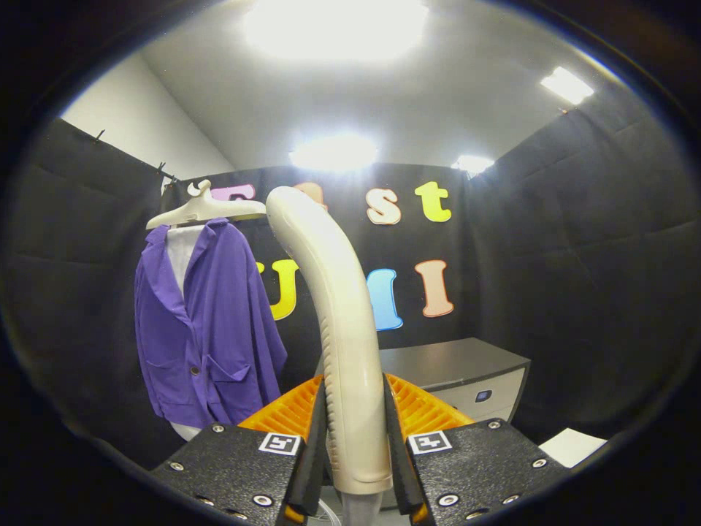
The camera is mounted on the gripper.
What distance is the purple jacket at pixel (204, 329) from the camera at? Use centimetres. 42.2 cm
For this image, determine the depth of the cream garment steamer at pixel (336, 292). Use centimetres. 13.0 cm
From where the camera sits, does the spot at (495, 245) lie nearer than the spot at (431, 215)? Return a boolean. True
